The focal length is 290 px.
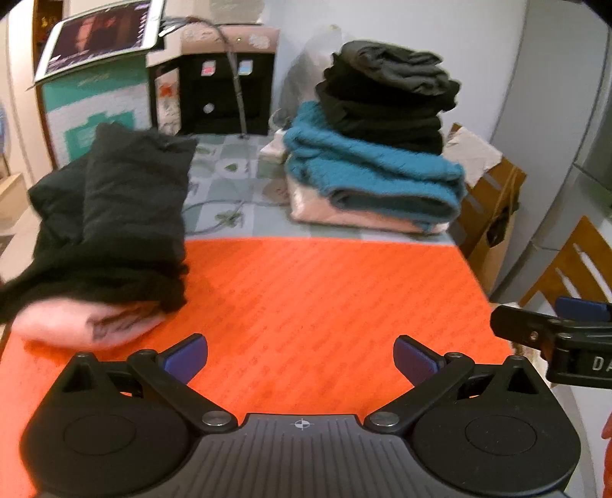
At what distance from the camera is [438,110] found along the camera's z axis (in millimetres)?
393

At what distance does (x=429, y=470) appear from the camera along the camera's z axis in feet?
0.14

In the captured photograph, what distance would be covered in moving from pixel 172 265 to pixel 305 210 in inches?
10.29

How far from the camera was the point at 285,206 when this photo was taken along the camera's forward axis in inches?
21.18

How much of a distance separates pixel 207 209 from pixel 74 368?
0.47 m

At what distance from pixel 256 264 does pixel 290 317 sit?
0.10m

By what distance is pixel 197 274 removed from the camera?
0.40m

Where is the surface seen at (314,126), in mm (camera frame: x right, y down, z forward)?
(22, -244, 456)

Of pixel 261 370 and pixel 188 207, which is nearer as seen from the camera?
pixel 261 370

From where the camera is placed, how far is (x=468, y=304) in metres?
0.41

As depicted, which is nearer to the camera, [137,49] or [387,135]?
[137,49]

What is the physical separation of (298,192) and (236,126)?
47.6cm

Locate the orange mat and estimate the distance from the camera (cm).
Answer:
[325, 291], 40.0 cm

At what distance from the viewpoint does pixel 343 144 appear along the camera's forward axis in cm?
40.8

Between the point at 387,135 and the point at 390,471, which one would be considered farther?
the point at 387,135

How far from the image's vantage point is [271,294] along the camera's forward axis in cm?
38.6

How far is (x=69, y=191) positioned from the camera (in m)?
0.28

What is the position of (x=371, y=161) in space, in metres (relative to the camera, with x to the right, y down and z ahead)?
(0.108, -0.164, 0.414)
